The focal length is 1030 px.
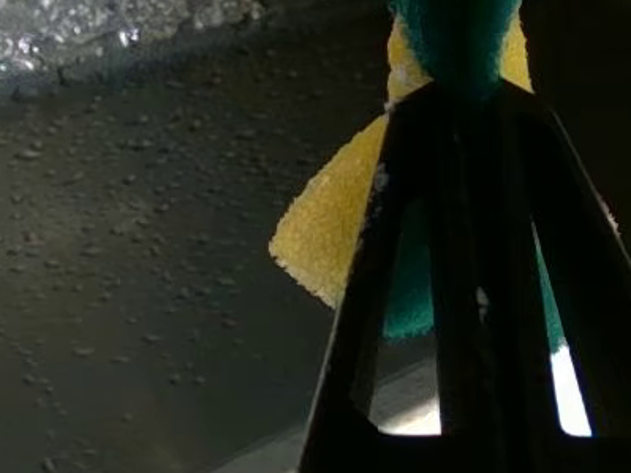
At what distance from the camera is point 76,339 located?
0.301 metres

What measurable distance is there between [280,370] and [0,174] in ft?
0.432

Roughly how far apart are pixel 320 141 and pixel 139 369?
13.2 centimetres

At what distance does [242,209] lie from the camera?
13.87 inches

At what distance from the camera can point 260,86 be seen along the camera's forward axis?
0.417m

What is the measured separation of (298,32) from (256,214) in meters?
0.130

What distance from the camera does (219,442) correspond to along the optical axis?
10.79 inches

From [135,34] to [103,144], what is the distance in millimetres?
61

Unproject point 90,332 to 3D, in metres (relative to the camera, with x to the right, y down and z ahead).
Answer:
(-0.064, 0.027, 0.302)

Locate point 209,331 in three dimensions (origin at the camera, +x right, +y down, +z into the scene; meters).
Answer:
(-0.030, 0.027, 0.306)

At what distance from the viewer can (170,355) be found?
29.7cm

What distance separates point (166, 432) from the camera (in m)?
0.275

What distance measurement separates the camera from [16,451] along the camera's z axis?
0.881 feet

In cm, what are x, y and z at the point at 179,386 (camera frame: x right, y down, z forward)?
(-3.7, 4.1, 28.8)

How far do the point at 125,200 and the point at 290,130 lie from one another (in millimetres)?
74

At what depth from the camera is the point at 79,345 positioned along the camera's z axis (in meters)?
0.299

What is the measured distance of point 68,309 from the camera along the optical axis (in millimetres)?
310
